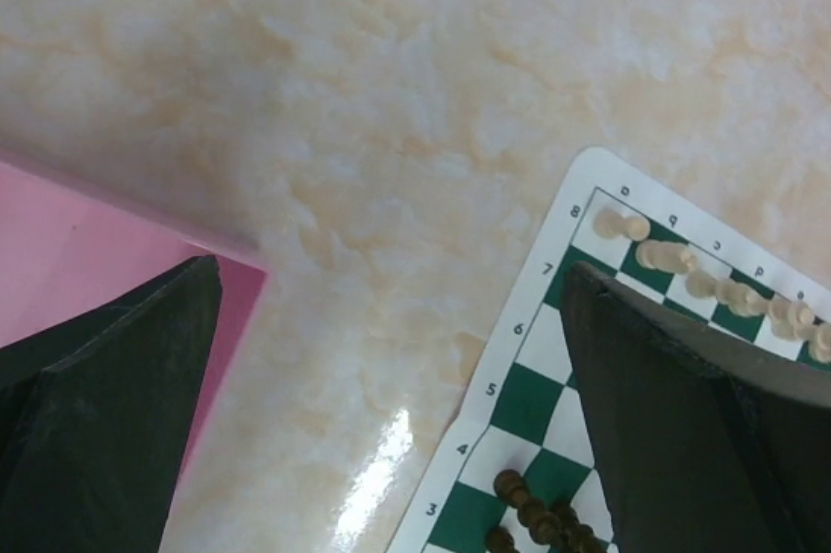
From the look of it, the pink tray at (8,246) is 26.8 cm from the camera.
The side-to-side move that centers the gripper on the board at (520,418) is 7.7 cm to the right.
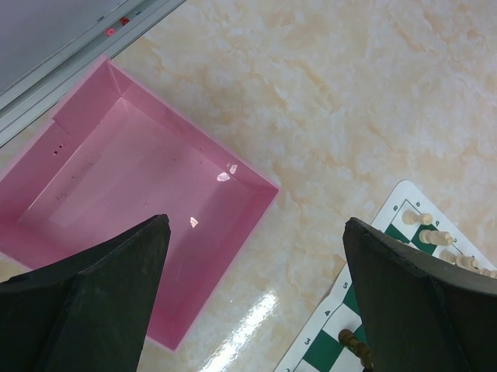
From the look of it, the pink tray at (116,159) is 27.8 cm from the camera.
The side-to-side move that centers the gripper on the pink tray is 12.7 cm to the left.
